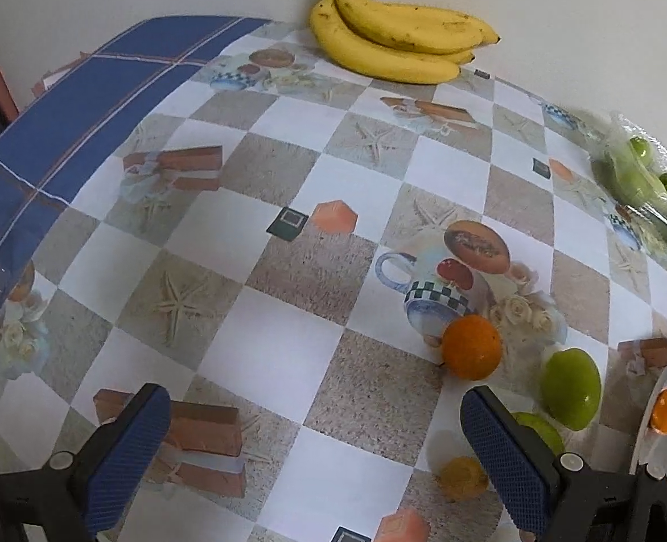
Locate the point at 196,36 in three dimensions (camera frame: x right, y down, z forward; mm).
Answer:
(-183, -329, 378)

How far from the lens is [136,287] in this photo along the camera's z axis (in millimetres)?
204

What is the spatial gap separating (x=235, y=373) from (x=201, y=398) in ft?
0.080

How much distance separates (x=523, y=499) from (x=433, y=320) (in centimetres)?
14.7

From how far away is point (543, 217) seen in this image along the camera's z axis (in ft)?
0.841

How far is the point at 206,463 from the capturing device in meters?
0.159

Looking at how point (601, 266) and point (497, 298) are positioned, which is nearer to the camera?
point (497, 298)

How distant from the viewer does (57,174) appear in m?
0.249

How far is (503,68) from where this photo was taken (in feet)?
1.177

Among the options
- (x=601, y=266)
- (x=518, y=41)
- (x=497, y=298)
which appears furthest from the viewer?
(x=518, y=41)

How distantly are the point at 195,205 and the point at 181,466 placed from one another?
0.576ft

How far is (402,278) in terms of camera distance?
0.221 metres

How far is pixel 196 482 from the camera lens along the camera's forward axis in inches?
6.02

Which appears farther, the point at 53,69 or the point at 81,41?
the point at 53,69

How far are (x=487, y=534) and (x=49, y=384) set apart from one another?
291mm

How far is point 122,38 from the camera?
1.293 feet

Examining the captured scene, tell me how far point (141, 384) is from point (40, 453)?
96 millimetres

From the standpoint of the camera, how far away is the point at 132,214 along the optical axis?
231 millimetres

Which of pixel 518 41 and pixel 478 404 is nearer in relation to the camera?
pixel 478 404

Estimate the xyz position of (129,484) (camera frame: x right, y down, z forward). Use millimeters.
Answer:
(-53, 56, 68)

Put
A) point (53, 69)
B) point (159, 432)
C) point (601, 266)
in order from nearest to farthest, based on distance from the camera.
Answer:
point (159, 432)
point (601, 266)
point (53, 69)

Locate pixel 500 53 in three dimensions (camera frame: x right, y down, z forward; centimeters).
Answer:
(21.6, -27.7, 34.5)

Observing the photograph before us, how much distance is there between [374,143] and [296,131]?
0.066 meters
